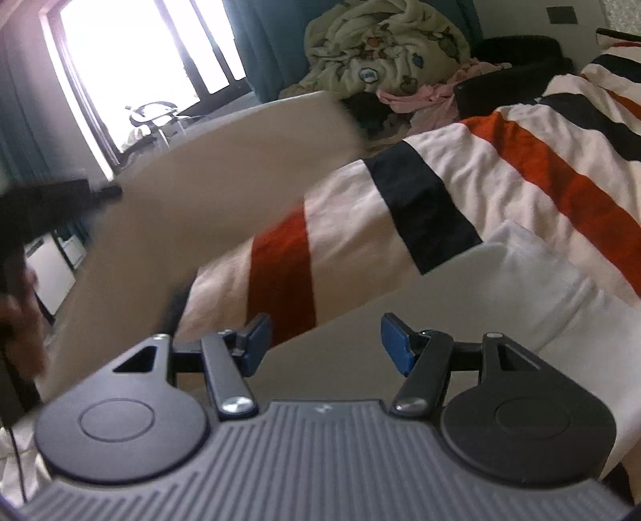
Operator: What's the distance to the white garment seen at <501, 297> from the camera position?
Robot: Roughly 9.0 inches.
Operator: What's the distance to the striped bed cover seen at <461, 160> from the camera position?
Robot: Roughly 16.0 inches.
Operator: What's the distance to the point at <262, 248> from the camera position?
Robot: Roughly 17.1 inches.
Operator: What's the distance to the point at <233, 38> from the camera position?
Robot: Roughly 45.1 inches.
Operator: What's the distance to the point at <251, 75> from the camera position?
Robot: Roughly 49.5 inches.
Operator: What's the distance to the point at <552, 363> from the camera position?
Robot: Roughly 6.3 inches.
